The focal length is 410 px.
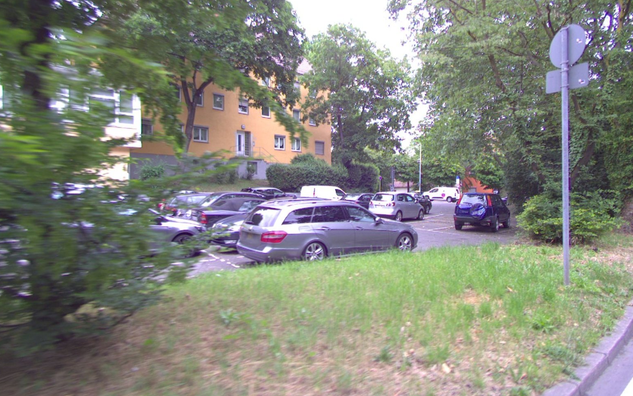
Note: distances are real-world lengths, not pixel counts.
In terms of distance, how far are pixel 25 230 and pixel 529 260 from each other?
7.80 metres

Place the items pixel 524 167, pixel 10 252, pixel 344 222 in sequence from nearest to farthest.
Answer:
pixel 10 252 < pixel 344 222 < pixel 524 167

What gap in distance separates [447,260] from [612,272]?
9.05 feet

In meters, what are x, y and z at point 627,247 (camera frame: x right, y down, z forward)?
(7.84, 1.21, 10.07)

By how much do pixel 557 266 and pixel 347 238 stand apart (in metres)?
4.19

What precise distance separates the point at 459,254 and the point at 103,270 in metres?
7.35

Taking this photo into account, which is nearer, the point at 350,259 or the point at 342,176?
the point at 350,259

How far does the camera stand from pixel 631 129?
13554 mm

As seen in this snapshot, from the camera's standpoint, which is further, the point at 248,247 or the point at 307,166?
the point at 307,166

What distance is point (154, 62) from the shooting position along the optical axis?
1684mm

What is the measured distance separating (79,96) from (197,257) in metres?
8.33

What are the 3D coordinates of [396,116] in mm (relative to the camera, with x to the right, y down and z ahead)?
(6859, -6751, 34922)

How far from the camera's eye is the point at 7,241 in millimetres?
2546

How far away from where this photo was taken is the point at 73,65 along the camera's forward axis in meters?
1.79

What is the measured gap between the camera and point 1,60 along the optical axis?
403 centimetres

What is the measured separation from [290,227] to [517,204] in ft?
82.0

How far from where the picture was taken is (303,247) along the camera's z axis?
857 cm

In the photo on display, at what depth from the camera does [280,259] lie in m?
7.37

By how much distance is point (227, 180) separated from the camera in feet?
103

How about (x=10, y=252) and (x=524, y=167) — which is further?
(x=524, y=167)

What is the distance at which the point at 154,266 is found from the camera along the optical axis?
29.2 feet

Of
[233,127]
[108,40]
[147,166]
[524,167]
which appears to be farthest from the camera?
[233,127]

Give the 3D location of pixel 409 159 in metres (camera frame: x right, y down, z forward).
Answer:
(13.29, -5.35, 57.66)
